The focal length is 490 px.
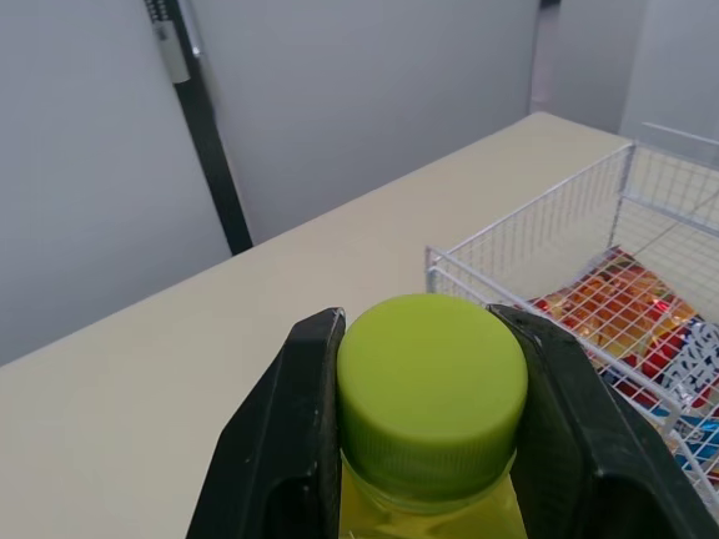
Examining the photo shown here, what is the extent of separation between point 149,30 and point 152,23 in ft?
0.038

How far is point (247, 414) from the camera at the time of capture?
0.067 m

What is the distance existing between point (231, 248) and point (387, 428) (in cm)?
83.6

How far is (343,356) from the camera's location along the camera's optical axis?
0.261ft

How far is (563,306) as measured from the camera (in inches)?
18.09

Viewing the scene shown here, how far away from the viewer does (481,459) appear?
0.232 ft

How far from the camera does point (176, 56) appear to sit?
0.672m

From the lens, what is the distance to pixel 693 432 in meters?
0.330

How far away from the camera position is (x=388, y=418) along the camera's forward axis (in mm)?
70

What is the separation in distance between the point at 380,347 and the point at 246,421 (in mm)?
25

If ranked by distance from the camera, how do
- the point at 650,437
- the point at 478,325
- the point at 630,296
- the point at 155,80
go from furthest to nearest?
the point at 155,80 → the point at 630,296 → the point at 478,325 → the point at 650,437

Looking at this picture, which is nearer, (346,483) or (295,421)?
(295,421)

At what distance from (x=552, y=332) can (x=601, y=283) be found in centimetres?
43.8

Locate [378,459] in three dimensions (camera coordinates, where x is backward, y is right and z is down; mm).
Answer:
(-74, 3, 29)

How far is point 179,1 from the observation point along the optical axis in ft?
2.104

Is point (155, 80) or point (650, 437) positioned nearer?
point (650, 437)

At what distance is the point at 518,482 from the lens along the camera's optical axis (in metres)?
0.078

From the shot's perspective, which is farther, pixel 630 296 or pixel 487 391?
pixel 630 296

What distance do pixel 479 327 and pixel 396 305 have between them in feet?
0.049

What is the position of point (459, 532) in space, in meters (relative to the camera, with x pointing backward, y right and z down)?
(-0.089, 0.019, 0.049)

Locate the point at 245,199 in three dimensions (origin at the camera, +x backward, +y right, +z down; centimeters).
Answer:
(-85.9, -19.7, -12.2)

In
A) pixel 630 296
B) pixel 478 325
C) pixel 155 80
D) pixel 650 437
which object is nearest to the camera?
pixel 650 437
